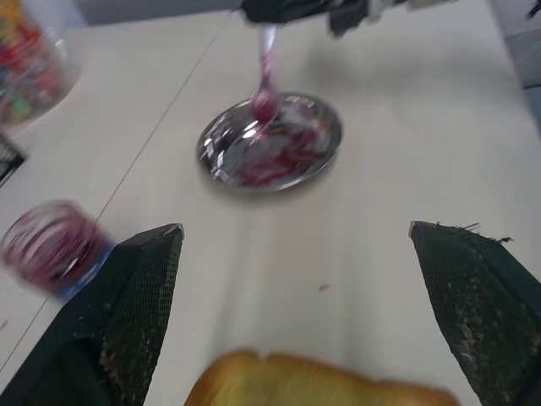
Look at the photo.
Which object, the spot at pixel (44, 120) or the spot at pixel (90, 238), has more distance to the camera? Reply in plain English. It would be the spot at pixel (44, 120).
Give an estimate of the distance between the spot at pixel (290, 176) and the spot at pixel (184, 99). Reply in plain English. About 22.3cm.
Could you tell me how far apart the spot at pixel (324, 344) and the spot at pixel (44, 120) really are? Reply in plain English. Just about 50.1cm.
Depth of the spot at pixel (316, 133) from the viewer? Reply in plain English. Roughly 32.4cm from the viewpoint.
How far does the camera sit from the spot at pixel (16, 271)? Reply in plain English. The camera is 19.9cm from the spot at pixel (16, 271).
